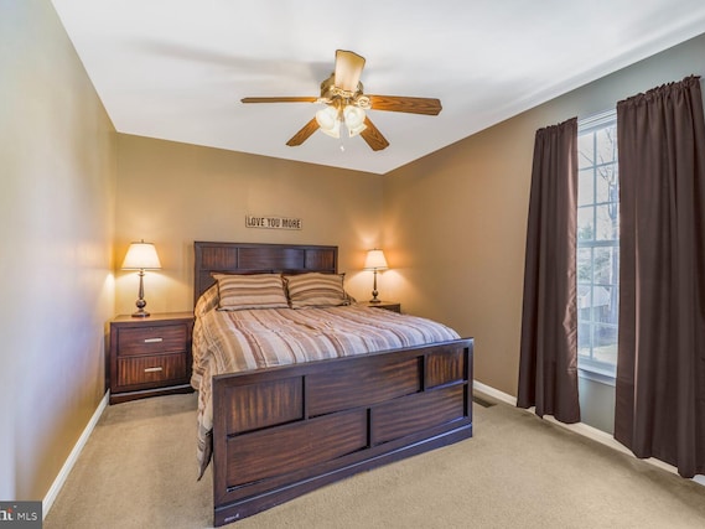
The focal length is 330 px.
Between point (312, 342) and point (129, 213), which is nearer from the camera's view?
point (312, 342)

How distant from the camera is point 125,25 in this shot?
6.22 ft

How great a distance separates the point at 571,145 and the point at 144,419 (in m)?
3.92

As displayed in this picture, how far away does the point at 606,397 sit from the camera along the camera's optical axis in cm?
232

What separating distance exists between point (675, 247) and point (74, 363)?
12.2ft

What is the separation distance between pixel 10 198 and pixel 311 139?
2.64 metres

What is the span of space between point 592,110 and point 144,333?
162 inches

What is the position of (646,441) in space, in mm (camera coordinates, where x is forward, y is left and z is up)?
(2016, -1778, -1073)

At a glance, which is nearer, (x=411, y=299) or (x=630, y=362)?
(x=630, y=362)

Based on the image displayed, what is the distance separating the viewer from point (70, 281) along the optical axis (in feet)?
6.55

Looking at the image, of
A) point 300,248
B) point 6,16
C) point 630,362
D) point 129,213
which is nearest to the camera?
point 6,16

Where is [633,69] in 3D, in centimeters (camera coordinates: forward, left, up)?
(219, -185, 128)

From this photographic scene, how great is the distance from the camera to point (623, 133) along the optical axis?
2168mm

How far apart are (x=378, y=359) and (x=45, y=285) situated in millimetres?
1797

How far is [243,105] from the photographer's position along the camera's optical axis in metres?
2.84

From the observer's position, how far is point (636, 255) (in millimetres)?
2096

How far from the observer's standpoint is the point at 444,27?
1907 mm

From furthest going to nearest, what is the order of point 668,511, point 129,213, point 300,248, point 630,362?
1. point 300,248
2. point 129,213
3. point 630,362
4. point 668,511

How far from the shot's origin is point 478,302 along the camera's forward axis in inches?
132

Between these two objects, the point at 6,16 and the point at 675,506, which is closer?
the point at 6,16

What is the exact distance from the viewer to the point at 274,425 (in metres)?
1.77

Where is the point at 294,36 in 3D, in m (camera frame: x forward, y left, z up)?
(1.98, 0.34, 1.35)

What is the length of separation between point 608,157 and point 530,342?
150cm
